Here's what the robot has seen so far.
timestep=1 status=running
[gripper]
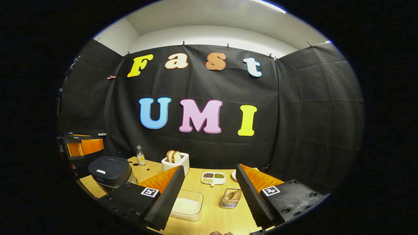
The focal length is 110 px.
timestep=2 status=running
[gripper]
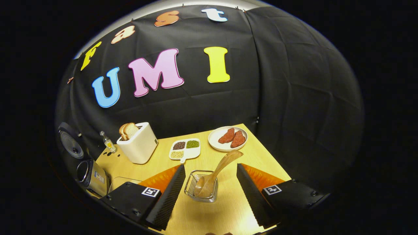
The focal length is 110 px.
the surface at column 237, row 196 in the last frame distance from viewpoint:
9 inches
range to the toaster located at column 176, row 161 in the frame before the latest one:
22 inches
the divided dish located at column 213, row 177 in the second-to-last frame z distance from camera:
24 inches
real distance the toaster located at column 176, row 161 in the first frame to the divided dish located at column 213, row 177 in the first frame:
11 inches
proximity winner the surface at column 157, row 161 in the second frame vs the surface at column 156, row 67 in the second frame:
the surface at column 157, row 161 in the second frame
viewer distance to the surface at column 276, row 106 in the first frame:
38 inches
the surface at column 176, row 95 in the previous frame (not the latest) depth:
34 inches
